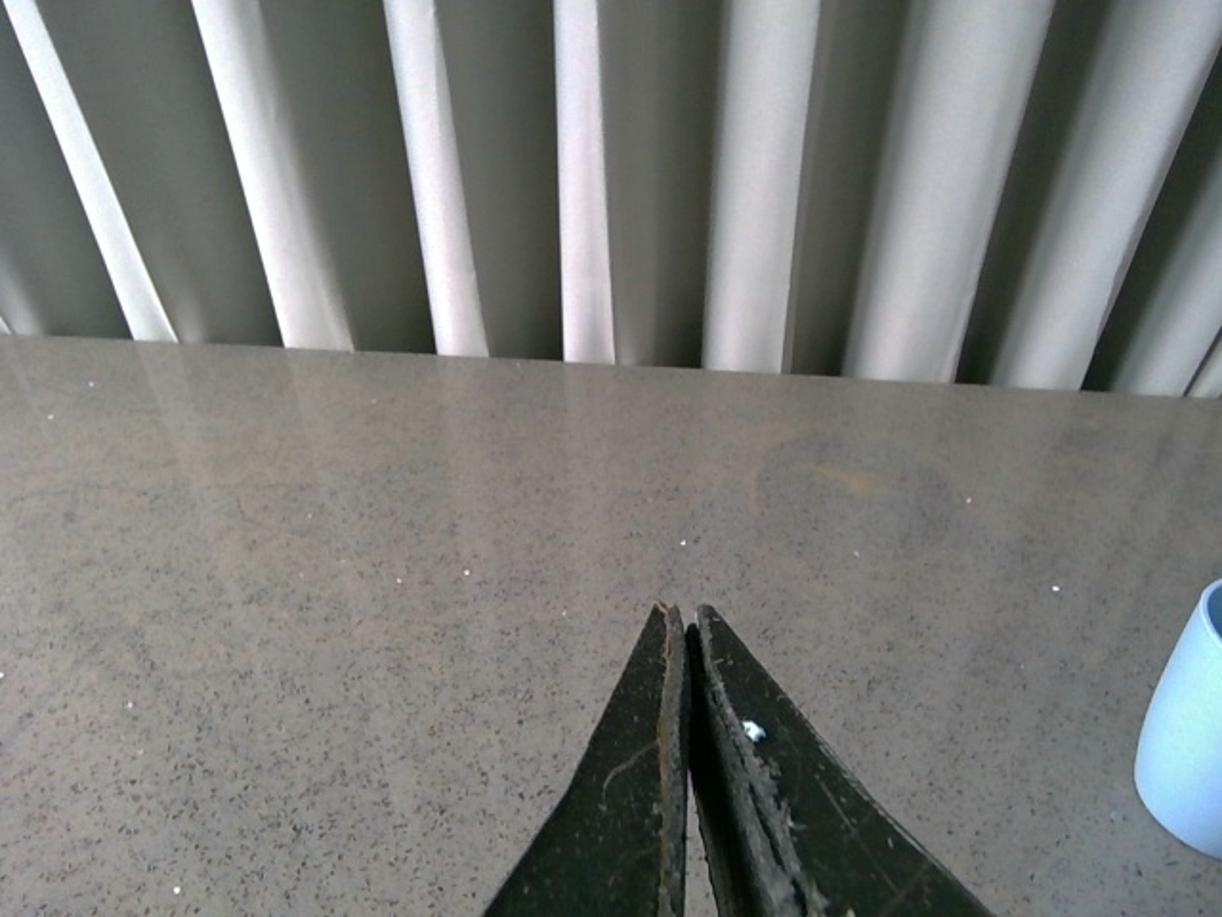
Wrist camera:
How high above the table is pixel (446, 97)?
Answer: 9.1in.
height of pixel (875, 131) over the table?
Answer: 8.2in.
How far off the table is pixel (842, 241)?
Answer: 4.7in.
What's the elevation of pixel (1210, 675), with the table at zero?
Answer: 3.3in.
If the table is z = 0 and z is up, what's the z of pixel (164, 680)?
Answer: 0.0in.
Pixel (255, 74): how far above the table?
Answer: 9.7in.
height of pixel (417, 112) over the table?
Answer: 8.6in.
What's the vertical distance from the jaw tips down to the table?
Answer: 9.1in.
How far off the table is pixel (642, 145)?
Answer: 7.7in.
